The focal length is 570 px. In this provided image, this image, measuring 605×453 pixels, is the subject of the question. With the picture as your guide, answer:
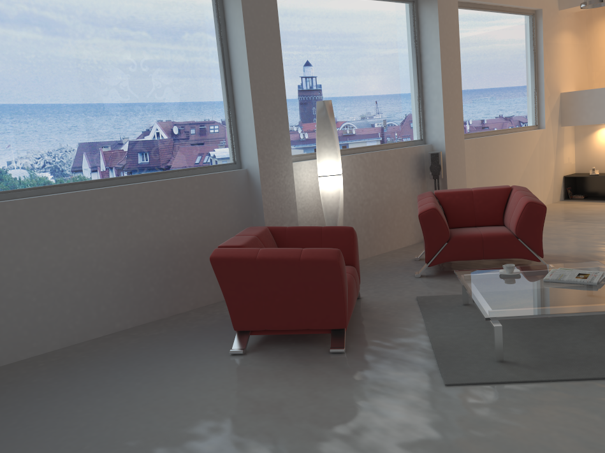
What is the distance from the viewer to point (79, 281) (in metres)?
4.50

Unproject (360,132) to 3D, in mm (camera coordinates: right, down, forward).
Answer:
(668, -1079, 6510)

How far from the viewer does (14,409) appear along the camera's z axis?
11.3 feet

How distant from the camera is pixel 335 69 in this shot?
6201 mm

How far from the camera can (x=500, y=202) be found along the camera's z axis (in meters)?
5.84

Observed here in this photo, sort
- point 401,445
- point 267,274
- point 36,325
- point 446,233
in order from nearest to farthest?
point 401,445 < point 267,274 < point 36,325 < point 446,233

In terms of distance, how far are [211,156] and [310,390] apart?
8.95 ft

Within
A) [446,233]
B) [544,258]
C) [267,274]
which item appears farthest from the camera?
[544,258]

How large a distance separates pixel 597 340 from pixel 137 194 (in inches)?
142

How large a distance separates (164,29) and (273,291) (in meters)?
2.60

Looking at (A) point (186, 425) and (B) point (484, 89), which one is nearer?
(A) point (186, 425)

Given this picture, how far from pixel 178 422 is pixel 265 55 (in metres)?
3.43

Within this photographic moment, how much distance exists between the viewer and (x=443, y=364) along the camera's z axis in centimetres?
347

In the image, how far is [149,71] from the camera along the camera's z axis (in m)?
4.88

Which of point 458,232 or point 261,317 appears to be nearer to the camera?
point 261,317

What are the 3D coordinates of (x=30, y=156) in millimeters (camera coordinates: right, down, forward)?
(-2082, -538, 4332)

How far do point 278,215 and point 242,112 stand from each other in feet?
3.37

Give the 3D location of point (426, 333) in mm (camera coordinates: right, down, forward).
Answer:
(881, 763, 4030)

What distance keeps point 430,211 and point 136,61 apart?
2.96 metres

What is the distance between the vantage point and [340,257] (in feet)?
12.6

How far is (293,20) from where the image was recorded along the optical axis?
229 inches

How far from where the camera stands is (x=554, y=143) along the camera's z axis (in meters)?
9.04

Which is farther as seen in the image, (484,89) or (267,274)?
(484,89)
